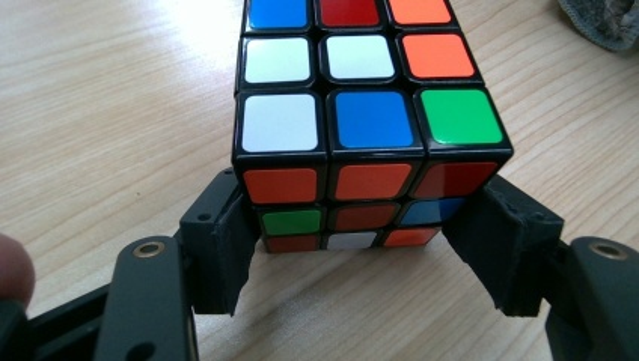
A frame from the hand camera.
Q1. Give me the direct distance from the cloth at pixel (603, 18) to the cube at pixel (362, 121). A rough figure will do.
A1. 175 millimeters

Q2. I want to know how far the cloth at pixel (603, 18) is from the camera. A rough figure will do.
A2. 157 millimeters

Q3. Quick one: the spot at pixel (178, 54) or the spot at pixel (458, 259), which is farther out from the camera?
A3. The spot at pixel (178, 54)

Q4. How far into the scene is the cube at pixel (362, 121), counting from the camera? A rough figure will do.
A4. 62 millimeters

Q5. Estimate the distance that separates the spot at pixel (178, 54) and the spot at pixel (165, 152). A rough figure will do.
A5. 58 millimeters

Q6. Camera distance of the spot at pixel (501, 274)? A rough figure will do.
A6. 69 millimeters

